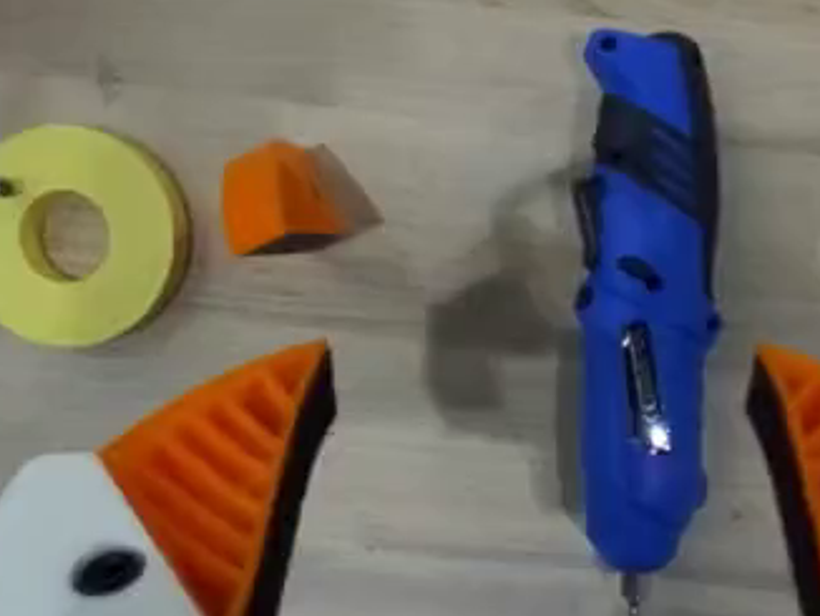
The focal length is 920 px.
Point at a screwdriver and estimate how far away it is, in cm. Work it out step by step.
Position in the image: (645, 300)
Endpoints: (646, 33), (646, 572)
Apparent span = 572 − 33 = 539 px
Physical span ≈ 20.3 cm
Depth = focal length × physical span ÷ apparent span = 920 × 20.3 ÷ 539 = 34.6 cm
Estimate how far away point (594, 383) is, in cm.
34.9
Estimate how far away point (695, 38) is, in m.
0.371
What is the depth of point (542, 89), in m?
0.375
